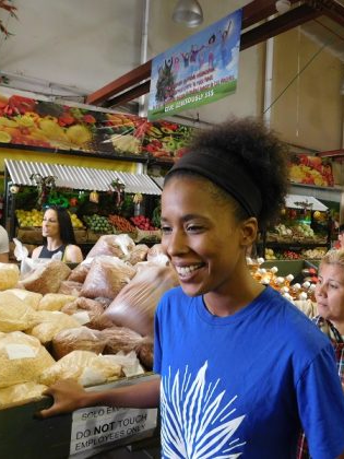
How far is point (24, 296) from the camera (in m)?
1.670
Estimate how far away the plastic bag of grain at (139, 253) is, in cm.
261.5
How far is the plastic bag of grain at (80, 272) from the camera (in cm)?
229.9
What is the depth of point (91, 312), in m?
1.717
